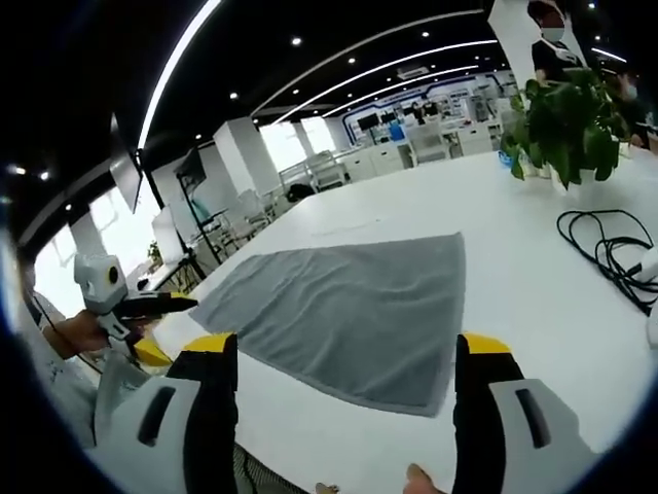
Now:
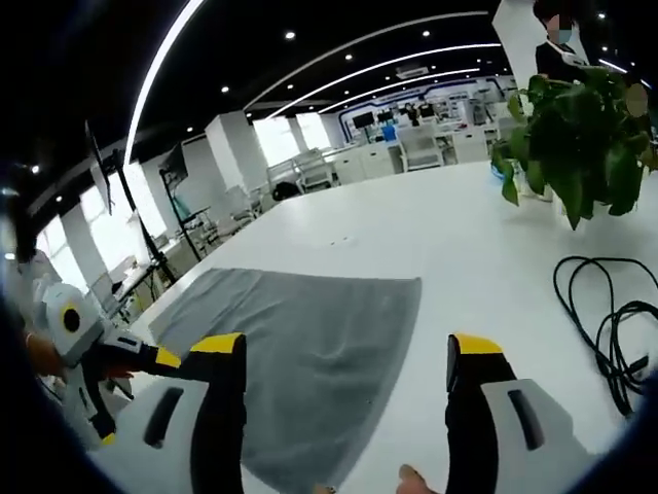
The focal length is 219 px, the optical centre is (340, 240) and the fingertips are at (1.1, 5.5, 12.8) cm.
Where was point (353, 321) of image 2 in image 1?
[412, 269]
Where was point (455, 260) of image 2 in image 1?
[483, 220]
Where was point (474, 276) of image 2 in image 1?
[499, 228]
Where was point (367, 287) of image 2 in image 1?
[417, 244]
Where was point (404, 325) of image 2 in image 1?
[457, 267]
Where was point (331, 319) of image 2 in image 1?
[396, 269]
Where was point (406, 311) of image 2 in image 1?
[457, 256]
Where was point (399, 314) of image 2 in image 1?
[452, 258]
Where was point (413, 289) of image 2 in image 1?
[457, 241]
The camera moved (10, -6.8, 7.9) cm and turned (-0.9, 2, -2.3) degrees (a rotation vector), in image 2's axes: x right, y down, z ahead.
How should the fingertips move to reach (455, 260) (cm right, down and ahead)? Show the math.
In image 1: (483, 220)
Lens distortion: too large to triangulate
Depth ≈ 32.2 cm
Right of the camera ≈ 19.0 cm
Down from the camera ≈ 3.4 cm
From the fingertips = (right, down, depth) − fingertips = (19.0, 3.4, 32.2) − (1.1, 5.5, 12.8) = (17.9, -2.1, 19.4) cm
Between the fingers? no
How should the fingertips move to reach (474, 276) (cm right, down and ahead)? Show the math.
In image 1: (499, 228)
Lens distortion: too large to triangulate
Depth ≈ 27.5 cm
Right of the camera ≈ 19.8 cm
Down from the camera ≈ 5.3 cm
From the fingertips = (right, down, depth) − fingertips = (19.8, 5.3, 27.5) − (1.1, 5.5, 12.8) = (18.7, -0.2, 14.7) cm
Between the fingers? no
